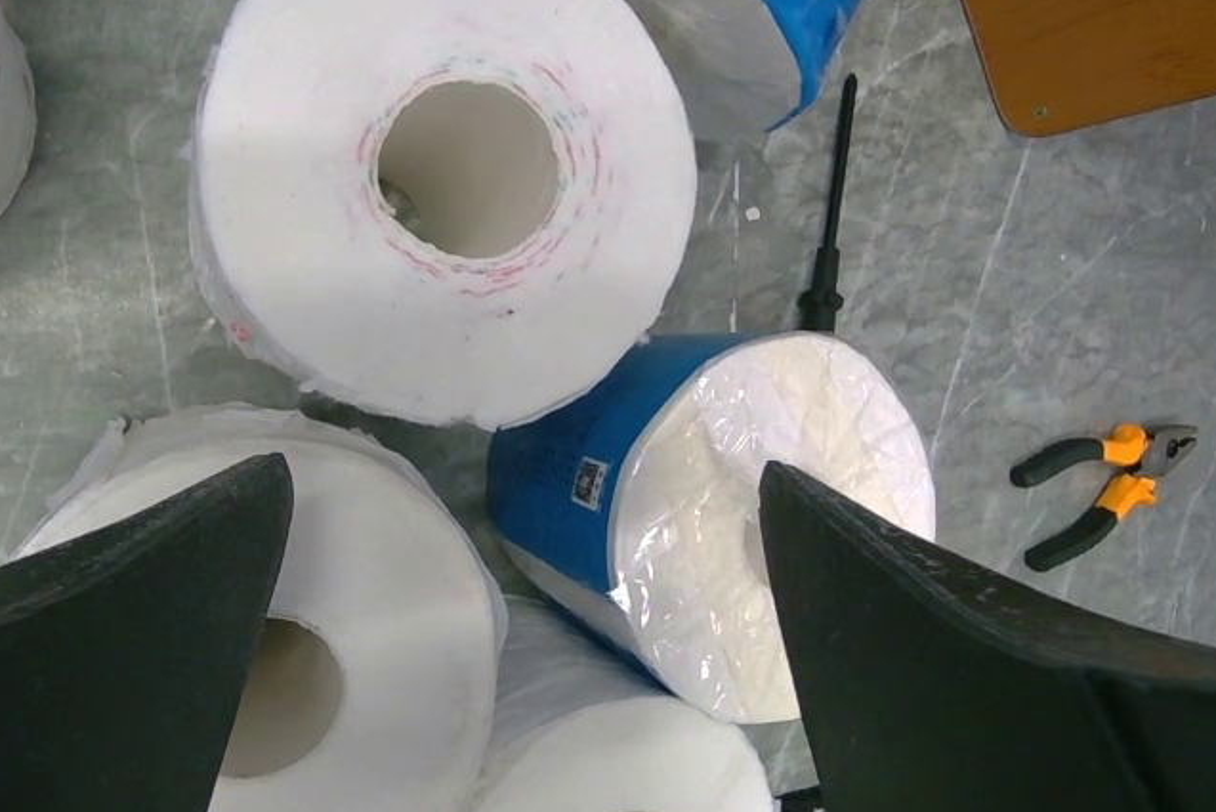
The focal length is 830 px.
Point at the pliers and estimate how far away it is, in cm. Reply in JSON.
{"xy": [1138, 449], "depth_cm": 43.9}
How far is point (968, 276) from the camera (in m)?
0.401
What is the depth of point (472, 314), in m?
0.175
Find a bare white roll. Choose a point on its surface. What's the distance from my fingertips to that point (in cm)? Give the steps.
Where the fingertips would meet: pixel (521, 476), depth: about 14.9 cm
Bare white roll: pixel (441, 67), depth: about 17.1 cm
Forward = object depth - fingertip depth = 17.1 - 14.9 = 2.2 cm
Right of the fingertips: about -1.7 cm
Down from the fingertips: about -8.2 cm
Total distance = sqrt(forward^2 + right^2 + down^2) = sqrt(2.2^2 + (-1.7)^2 + (-8.2)^2) = 8.7 cm
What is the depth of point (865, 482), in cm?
24.0
